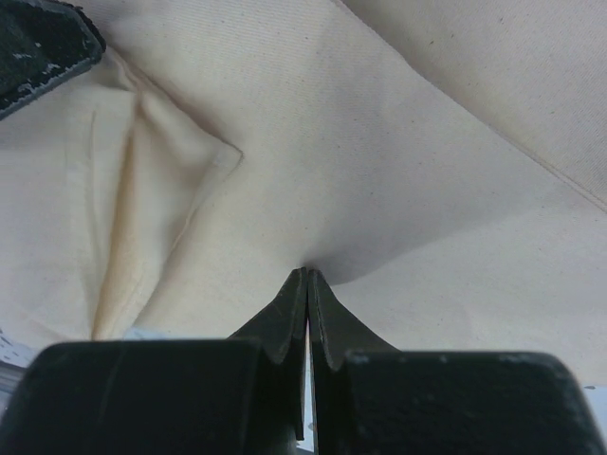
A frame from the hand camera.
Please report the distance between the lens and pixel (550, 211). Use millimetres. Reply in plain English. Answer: The distance from the camera to pixel (550, 211) comes out to 158 mm.
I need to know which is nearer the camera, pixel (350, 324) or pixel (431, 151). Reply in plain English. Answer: Depth-wise, of pixel (350, 324) and pixel (431, 151), the nearer is pixel (350, 324).
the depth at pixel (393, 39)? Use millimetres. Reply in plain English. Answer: In camera coordinates, pixel (393, 39) has a depth of 139 mm.
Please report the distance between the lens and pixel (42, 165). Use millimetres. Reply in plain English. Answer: The estimated depth of pixel (42, 165) from the camera is 155 mm.
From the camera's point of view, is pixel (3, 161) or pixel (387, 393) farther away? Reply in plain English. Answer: Between pixel (387, 393) and pixel (3, 161), the object deeper in the scene is pixel (3, 161).
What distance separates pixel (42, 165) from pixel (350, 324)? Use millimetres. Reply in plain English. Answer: As the crow flies, pixel (42, 165) to pixel (350, 324) is 148 mm.
